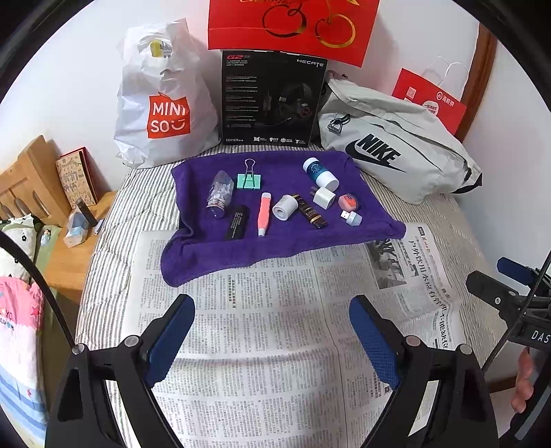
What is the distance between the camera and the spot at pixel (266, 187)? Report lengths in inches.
It's about 14.8 in away.
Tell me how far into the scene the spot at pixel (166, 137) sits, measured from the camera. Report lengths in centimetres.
Estimated at 33.6 cm.
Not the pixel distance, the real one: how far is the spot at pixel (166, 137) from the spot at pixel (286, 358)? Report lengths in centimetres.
Straight line: 41.6 cm.
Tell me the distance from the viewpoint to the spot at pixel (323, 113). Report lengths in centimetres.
That's 42.9 cm.
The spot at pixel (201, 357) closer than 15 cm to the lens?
No.
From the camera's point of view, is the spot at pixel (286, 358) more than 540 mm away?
No.
